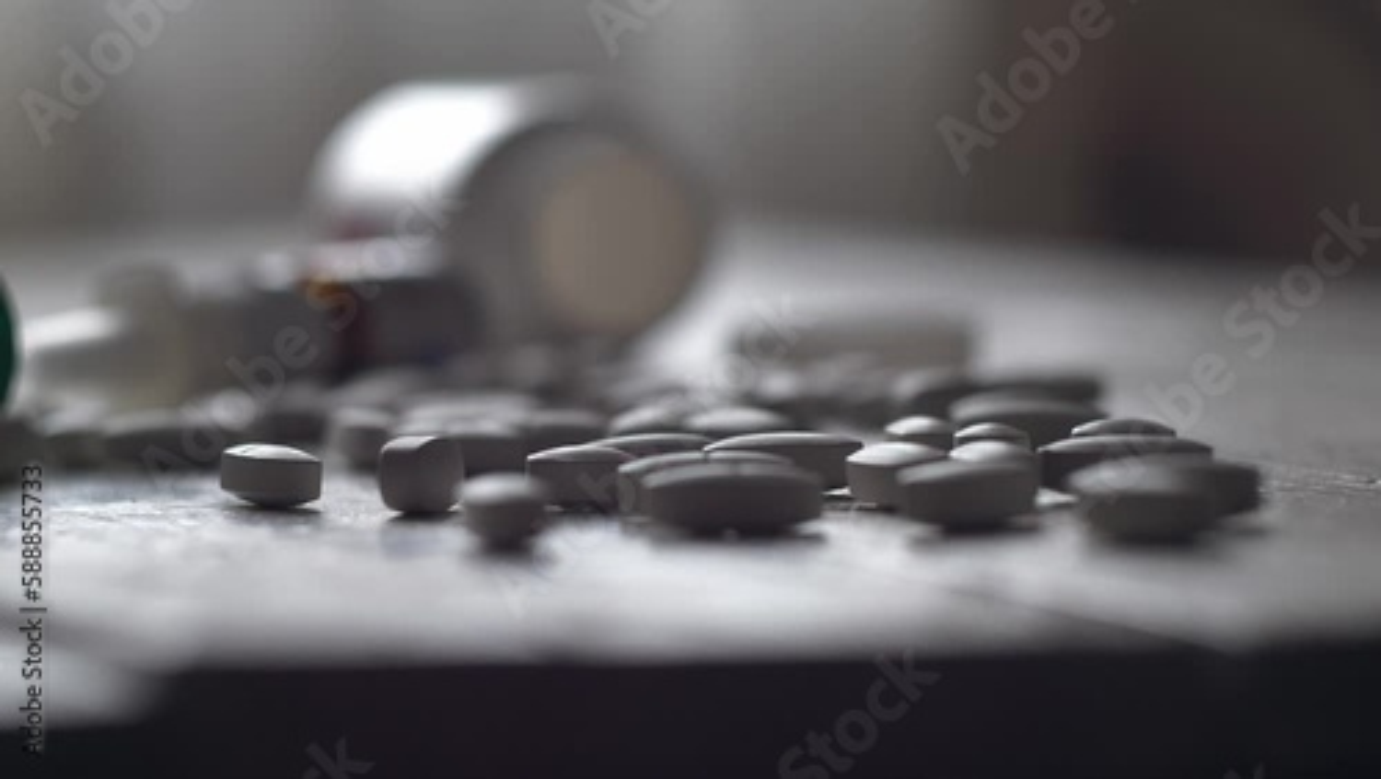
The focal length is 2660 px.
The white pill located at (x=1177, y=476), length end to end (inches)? Approximately 0.7 in.
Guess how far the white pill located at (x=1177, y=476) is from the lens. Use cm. Depth: 23.5 cm.
